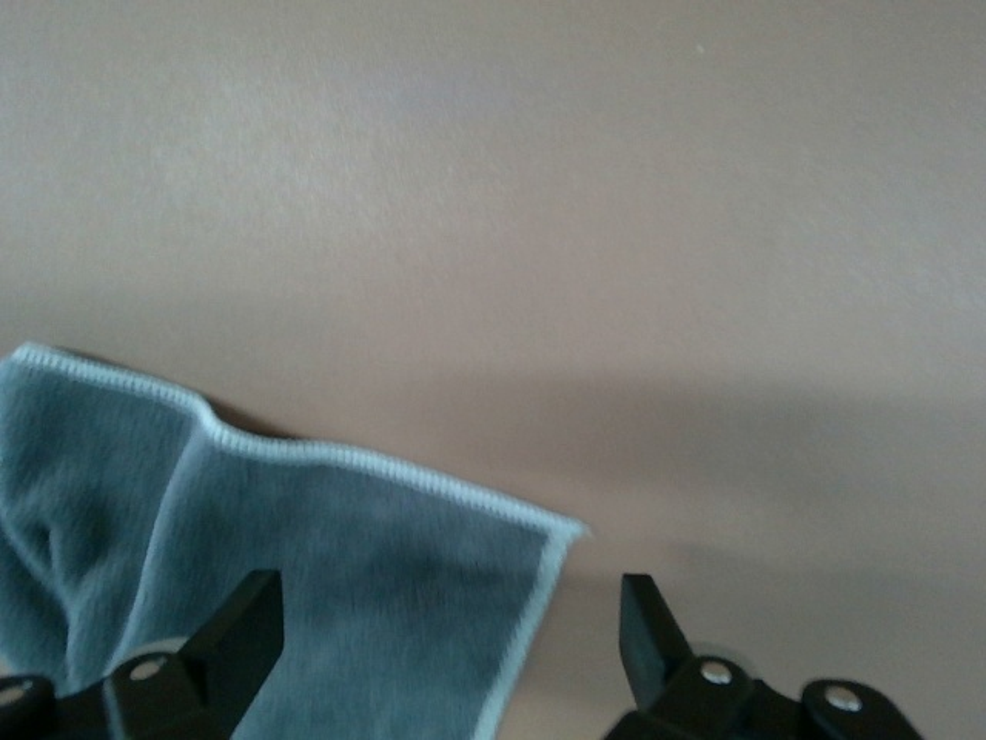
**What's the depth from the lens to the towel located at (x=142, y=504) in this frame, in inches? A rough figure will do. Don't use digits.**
eight inches

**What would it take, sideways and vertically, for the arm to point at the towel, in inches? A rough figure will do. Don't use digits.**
left: four inches, up: zero inches

